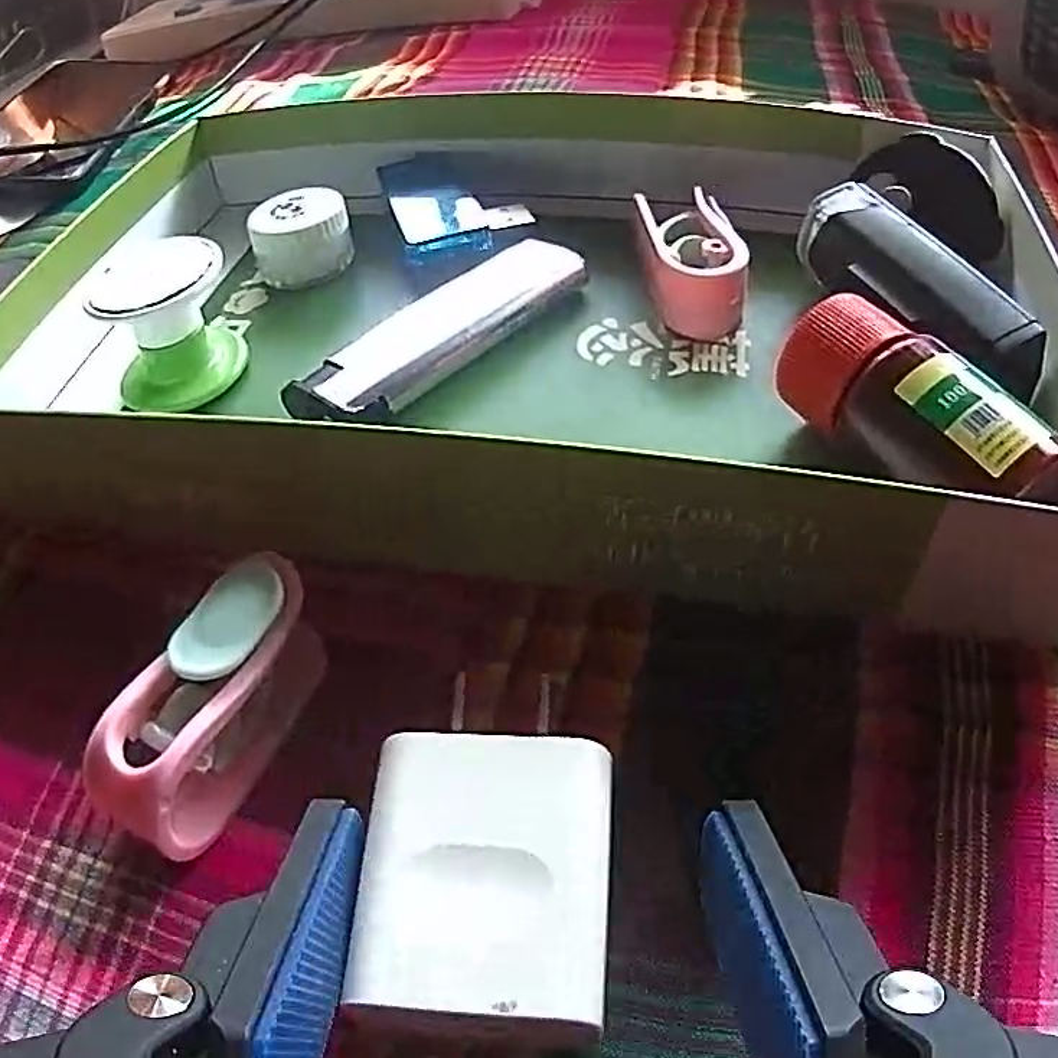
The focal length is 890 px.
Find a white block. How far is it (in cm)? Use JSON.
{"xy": [485, 890], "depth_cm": 10.5}
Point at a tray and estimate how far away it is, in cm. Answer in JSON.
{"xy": [532, 529], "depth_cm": 14.5}
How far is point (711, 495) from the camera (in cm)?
12.9
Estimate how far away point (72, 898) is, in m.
0.129
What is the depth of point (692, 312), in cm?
19.2
